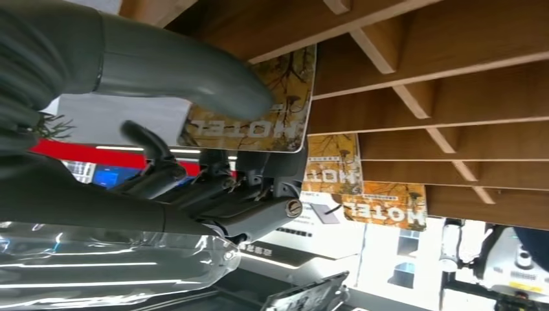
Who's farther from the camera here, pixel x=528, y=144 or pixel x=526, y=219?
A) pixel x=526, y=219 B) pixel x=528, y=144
A) pixel x=526, y=219
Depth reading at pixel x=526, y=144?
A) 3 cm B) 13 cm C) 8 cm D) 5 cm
B) 13 cm
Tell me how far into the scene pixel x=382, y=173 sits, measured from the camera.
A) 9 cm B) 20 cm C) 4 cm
B) 20 cm
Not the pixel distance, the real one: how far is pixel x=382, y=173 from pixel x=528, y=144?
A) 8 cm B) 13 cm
A) 8 cm
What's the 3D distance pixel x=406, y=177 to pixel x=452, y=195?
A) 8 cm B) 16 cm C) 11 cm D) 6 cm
D) 6 cm
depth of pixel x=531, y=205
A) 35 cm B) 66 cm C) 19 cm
C) 19 cm
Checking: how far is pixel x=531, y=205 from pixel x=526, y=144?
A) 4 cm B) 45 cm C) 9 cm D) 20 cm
C) 9 cm
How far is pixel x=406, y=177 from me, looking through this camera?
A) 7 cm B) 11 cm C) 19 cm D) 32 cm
C) 19 cm
